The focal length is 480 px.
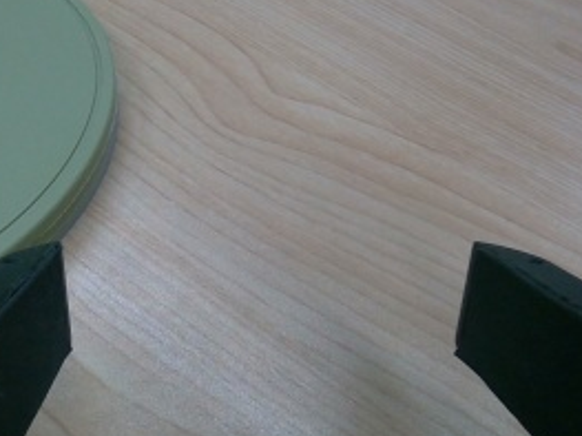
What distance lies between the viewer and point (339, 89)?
0.182 m

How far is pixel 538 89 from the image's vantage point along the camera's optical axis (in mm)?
202

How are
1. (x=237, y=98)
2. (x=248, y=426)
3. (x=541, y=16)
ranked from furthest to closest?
(x=541, y=16), (x=237, y=98), (x=248, y=426)

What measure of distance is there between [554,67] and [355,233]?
0.411 ft

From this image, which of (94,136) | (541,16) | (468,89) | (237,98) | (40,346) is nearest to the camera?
(40,346)

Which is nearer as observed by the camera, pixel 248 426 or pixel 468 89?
pixel 248 426

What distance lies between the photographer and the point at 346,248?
0.474 feet

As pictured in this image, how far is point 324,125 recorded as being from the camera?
170 mm

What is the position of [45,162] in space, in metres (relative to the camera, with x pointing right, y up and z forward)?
(-0.068, 0.016, 0.126)

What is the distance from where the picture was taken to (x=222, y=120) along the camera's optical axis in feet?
0.536

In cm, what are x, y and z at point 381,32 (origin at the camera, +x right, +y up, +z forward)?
(3.6, 7.6, 20.6)

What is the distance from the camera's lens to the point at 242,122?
0.164 m

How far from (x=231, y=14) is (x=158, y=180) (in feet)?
0.292

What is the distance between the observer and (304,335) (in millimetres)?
127

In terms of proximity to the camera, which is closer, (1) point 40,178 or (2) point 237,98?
(1) point 40,178

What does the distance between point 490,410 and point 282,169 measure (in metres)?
0.088

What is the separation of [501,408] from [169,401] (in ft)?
0.272

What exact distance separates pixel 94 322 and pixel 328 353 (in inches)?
2.40

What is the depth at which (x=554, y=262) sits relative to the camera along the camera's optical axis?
0.514 ft

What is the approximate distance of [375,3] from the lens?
21.7 cm

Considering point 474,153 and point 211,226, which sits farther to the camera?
point 474,153

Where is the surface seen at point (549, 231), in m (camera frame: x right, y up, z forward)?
(0.080, -0.004, 0.163)

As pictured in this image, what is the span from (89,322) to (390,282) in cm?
8.3
